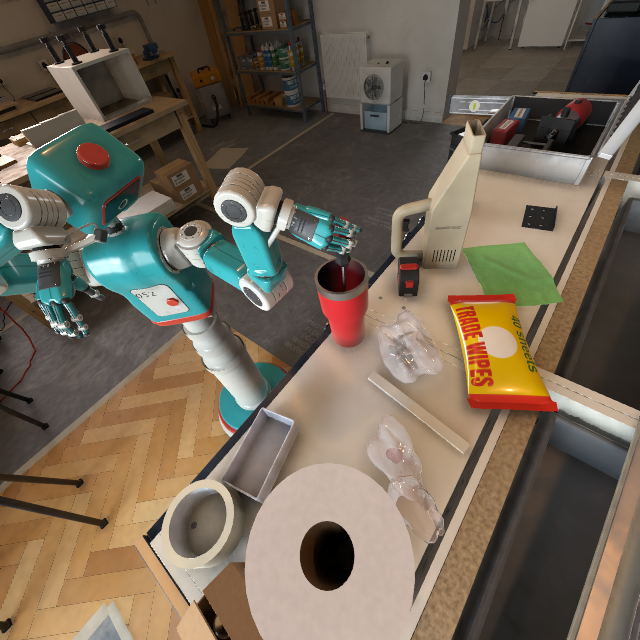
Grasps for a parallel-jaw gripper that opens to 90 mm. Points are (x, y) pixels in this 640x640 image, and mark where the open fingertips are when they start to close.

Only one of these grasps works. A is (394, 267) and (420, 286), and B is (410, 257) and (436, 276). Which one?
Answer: A

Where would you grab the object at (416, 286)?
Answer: [[394, 277], [422, 275]]

